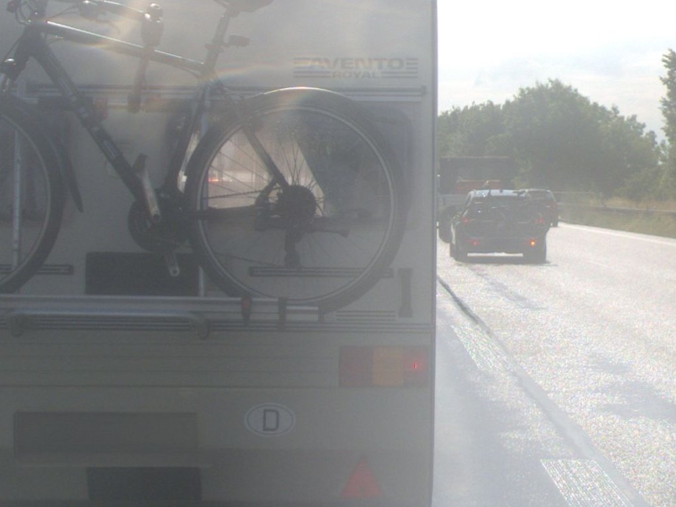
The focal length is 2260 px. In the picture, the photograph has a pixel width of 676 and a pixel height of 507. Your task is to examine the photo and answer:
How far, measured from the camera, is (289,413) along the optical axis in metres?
7.39

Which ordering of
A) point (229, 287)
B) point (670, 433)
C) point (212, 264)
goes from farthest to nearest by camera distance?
point (670, 433) > point (212, 264) > point (229, 287)

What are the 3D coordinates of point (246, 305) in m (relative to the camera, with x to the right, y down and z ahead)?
(-0.28, 0.16, 7.01)

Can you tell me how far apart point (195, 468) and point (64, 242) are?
95 centimetres

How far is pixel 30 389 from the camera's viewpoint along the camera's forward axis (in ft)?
24.2

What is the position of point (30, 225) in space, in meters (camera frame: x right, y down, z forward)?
(-0.99, -0.09, 7.28)

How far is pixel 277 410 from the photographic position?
7.40 metres

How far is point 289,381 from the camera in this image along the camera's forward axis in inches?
290

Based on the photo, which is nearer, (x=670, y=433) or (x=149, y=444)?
(x=149, y=444)

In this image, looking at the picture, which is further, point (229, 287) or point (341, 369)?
point (341, 369)

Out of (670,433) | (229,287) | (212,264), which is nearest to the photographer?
(229,287)

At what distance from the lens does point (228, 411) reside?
24.3 feet

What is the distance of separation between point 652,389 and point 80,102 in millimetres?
9839

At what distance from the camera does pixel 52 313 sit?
274 inches

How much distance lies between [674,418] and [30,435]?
7804 mm

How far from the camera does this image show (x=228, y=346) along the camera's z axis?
734 cm

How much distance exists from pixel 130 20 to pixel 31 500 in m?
1.62

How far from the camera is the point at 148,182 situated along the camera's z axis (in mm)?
6918

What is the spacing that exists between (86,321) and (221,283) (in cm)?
46

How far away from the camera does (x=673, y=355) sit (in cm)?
2014

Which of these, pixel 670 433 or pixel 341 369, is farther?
pixel 670 433

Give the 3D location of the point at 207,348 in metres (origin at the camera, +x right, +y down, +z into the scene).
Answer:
(-0.42, 0.30, 7.32)

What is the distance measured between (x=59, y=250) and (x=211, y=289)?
500 millimetres
